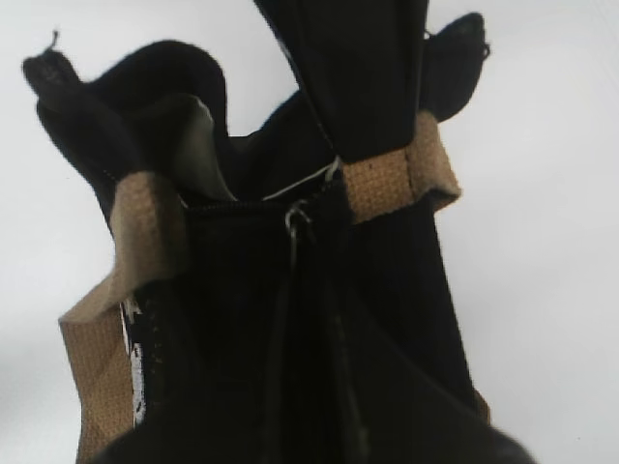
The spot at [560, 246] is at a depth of 0.352 m.
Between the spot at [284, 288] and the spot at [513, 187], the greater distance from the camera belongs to the spot at [513, 187].
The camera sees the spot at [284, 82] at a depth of 0.334 m.
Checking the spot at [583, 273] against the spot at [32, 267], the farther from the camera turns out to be the spot at [583, 273].
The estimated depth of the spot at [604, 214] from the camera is 0.362 m.
